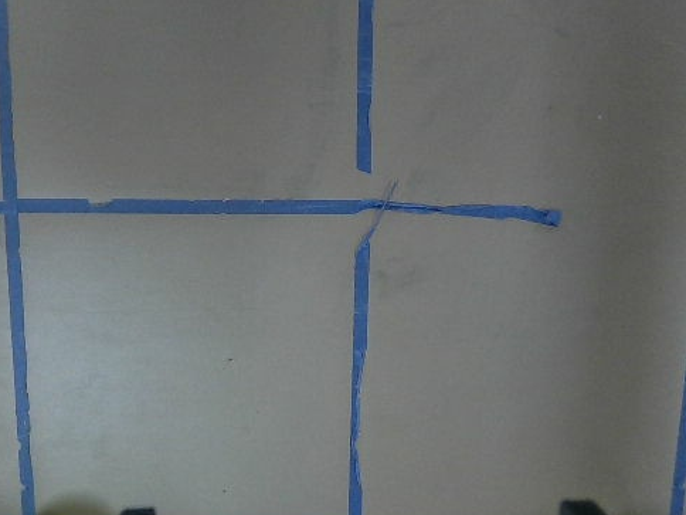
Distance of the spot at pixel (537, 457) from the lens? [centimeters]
48.4 cm.
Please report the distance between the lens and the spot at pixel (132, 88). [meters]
0.436 m.
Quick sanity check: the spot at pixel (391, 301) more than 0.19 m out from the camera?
Yes.
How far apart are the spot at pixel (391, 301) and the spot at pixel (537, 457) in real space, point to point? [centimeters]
15.9 cm.
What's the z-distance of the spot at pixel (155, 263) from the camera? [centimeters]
45.1 cm.
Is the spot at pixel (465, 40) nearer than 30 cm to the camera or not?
No.
